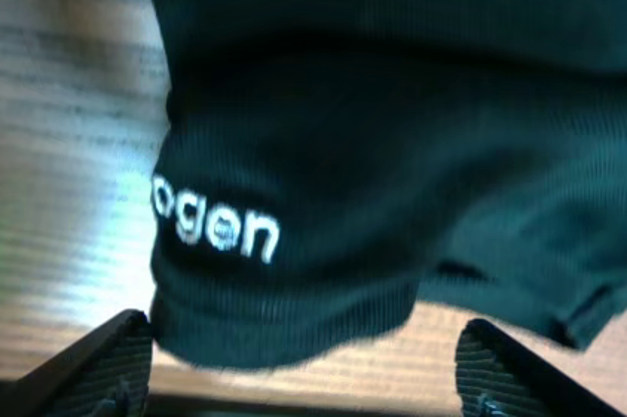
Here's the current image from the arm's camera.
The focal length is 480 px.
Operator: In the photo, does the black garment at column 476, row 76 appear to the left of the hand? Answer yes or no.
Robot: no
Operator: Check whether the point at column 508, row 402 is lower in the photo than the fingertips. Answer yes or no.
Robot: yes
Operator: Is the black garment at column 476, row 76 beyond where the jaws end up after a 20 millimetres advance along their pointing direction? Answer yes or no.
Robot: no
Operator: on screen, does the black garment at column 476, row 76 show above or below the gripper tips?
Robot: above
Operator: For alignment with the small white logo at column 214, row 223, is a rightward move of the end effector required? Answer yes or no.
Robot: no
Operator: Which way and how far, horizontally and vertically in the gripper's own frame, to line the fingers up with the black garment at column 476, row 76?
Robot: right 29 millimetres and up 50 millimetres
